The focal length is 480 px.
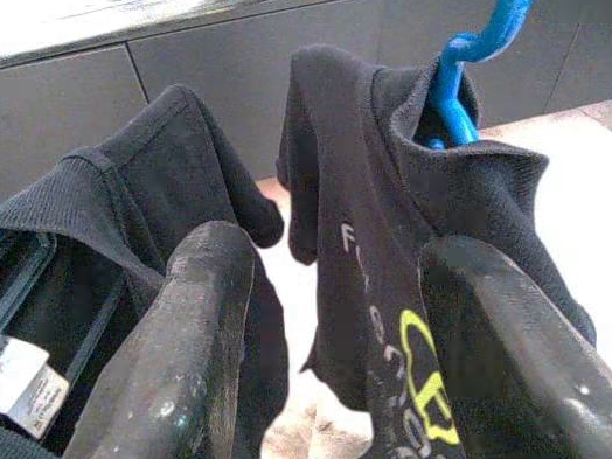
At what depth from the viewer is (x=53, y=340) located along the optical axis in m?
0.184

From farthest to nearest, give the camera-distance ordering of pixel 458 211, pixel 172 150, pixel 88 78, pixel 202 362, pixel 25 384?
pixel 88 78
pixel 172 150
pixel 25 384
pixel 458 211
pixel 202 362

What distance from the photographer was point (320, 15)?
67.1 centimetres

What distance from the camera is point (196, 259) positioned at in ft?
0.260

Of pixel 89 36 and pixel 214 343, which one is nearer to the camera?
pixel 214 343

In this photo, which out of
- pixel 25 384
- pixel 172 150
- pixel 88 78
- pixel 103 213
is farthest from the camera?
pixel 88 78

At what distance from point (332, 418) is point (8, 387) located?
0.721 metres

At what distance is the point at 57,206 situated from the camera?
17.1cm

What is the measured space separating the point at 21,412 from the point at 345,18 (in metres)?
0.654

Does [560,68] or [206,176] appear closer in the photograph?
[206,176]

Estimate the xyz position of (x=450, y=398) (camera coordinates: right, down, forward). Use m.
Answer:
(0.026, 0.030, 0.084)

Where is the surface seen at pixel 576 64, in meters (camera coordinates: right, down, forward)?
(0.497, -0.303, 0.869)

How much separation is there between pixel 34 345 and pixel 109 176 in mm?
77

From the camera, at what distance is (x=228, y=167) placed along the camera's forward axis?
34.3 cm

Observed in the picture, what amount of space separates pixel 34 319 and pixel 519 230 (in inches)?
6.71

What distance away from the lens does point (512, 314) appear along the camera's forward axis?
6.6cm

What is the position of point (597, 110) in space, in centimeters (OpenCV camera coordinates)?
(77.6, -31.7, 125.8)

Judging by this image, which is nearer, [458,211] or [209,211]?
[458,211]

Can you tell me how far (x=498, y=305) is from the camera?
68mm

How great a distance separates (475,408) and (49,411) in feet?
0.546

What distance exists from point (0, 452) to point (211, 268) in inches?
4.55

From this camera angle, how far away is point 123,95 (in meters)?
0.681

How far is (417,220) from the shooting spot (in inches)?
5.10
